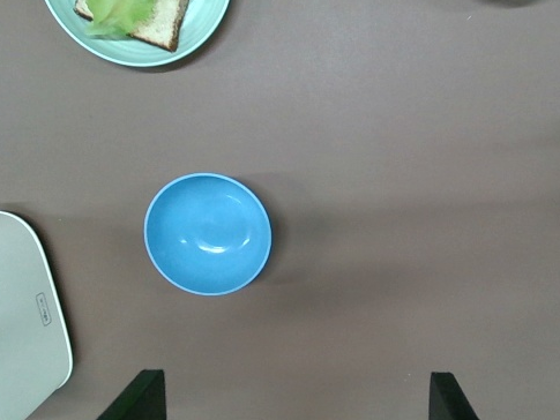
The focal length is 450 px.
### What's the horizontal offset of the plate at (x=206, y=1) from the tool tip in this view? I need it in inches.
4.7 left

### If I want the jaws centered on the plate vertically in the wrist view, how far up or down do I go? I need it in inches.
10.1 up

### Based on the wrist camera, what up or down move of the end effector aligns it with the blue bowl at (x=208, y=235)? I need it in inches.
0.2 up

### Sideways adjustment for the blue bowl? I need it in inches.
5.0 left

### How far forward, along the gripper's axis, is the plate from the tips of the jaws? I need it in inches.
12.9

